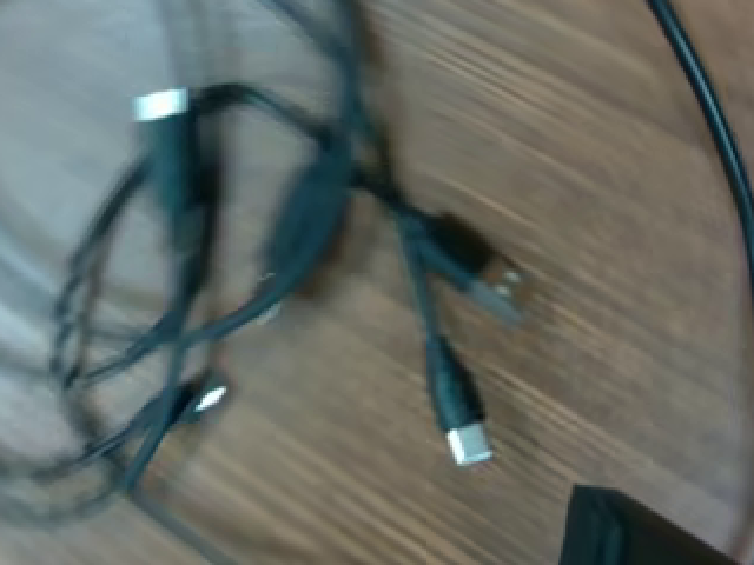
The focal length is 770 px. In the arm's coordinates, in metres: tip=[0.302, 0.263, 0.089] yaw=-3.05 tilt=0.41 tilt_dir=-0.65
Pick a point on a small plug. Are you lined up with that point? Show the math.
Small plug: at (451, 382)
Spot straight below the gripper: (394, 321)
Offset right in the picture ≈ 0.015 m
Offset up in the picture ≈ -0.012 m
Picture right, in the arm's axes = (cos(yaw), sin(yaw)) = (cos(-3.05), sin(-3.05)) = (-0.996, -0.091)
Picture up, in the arm's axes = (-sin(yaw), cos(yaw)) = (0.091, -0.996)
Move = offset right · picture right + offset up · picture up = 0.015 · (-0.996, -0.091) + (-0.012) · (0.091, -0.996) = (-0.016, 0.011) m
Target = tip + move = (0.302, 0.263) + (-0.016, 0.011) = (0.286, 0.274) m
Length of the move = √((-0.016)² + 0.011²) = 0.019 m
Lined up (within 0.02 m)? 0.019 < 0.02, so yes
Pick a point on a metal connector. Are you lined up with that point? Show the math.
Metal connector: at (467, 436)
Spot straight below the gripper: (394, 321)
Offset right in the picture ≈ 0.019 m
Offset up in the picture ≈ -0.027 m
Picture right, in the arm's axes = (cos(yaw), sin(yaw)) = (cos(-3.05), sin(-3.05)) = (-0.996, -0.091)
Picture up, in the arm's axes = (-sin(yaw), cos(yaw)) = (0.091, -0.996)
Move = offset right · picture right + offset up · picture up = 0.019 · (-0.996, -0.091) + (-0.027) · (0.091, -0.996) = (-0.021, 0.025) m
Target = tip + move = (0.302, 0.263) + (-0.021, 0.025) = (0.281, 0.288) m
Length of the move = √((-0.021)² + 0.025²) = 0.033 m
Lined up (within 0.02 m)? 0.033 ≥ 0.02, so no
